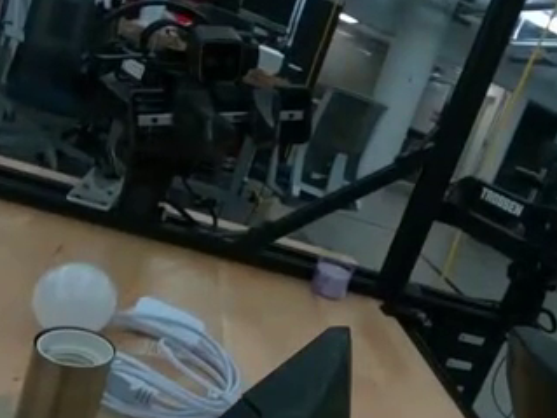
Quick one: depth of the point at column 503, row 243? Give it in meters. Reply in plain English. From where the picture was taken, the point at column 503, row 243 is about 0.855 metres away.
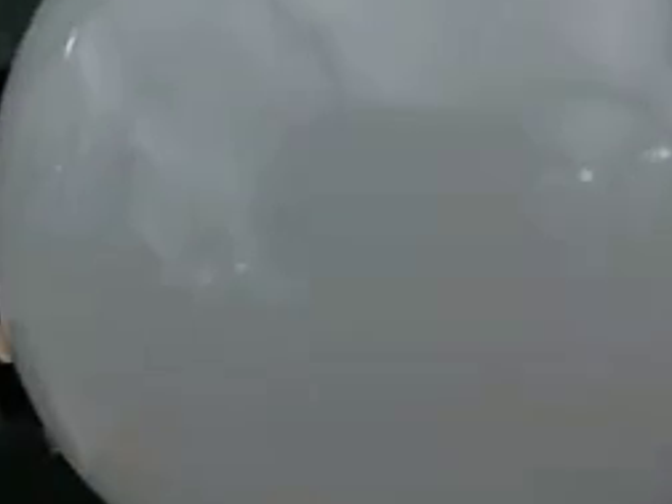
Quick one: depth of the point at column 318, row 436? Give it in meters. Reply in plain English. From where the picture was taken, the point at column 318, row 436 is about 0.057 metres away.
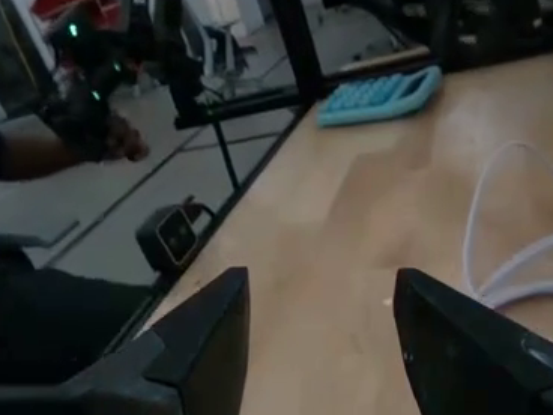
Quick one: depth of the point at column 304, row 354? Give it in meters. Reply in plain English. From where the picture was taken, the point at column 304, row 354 is about 0.313 metres away.
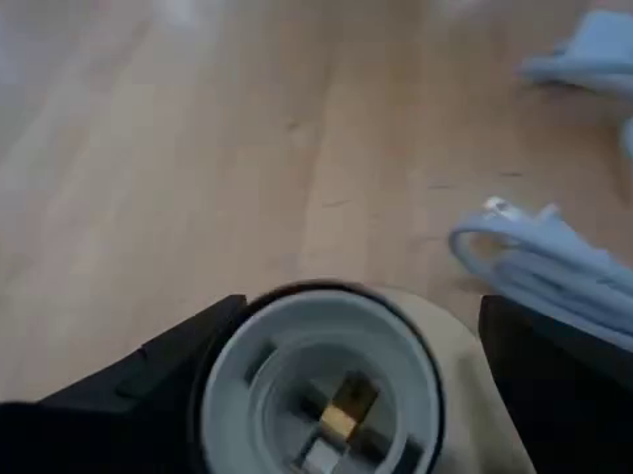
Quick one: depth of the point at column 53, row 75? Give it in meters. Reply in plain English. From where the picture was taken, the point at column 53, row 75 is about 0.267 metres away.
